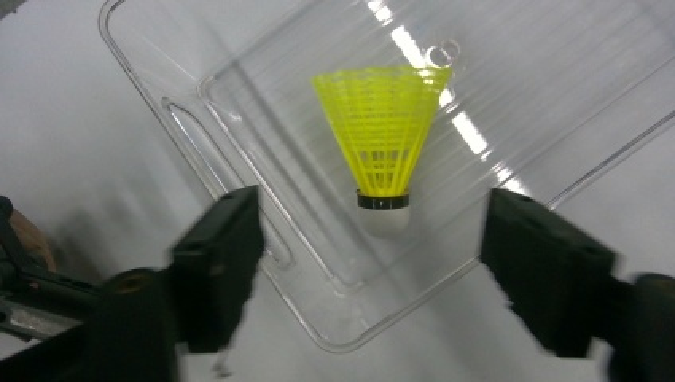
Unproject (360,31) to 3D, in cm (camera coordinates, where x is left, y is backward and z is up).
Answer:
(-1.4, -20.1, 9.3)

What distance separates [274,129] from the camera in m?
0.202

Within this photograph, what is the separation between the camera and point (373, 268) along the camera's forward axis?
7.65 inches

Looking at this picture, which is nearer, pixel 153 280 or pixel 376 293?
pixel 153 280

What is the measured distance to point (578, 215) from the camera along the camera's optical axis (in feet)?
0.612

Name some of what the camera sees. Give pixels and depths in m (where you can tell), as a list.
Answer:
- clear plastic tray [239,120]
- yellow shuttlecock [382,144]: 0.168 m

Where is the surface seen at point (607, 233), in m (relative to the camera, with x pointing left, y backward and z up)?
(-0.146, -0.185, -0.023)

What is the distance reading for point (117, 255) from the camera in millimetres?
207

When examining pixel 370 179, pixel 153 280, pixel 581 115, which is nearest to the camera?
pixel 153 280

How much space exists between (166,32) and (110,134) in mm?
72

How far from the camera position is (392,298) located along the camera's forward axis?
193 millimetres

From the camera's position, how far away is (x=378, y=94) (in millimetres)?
169

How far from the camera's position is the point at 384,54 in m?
0.199

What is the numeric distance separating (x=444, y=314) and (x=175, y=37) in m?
0.228

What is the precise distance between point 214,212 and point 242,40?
157mm

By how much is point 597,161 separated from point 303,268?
0.566 ft

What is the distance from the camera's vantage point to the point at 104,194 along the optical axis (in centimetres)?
21.0

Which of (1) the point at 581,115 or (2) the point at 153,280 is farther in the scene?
(1) the point at 581,115
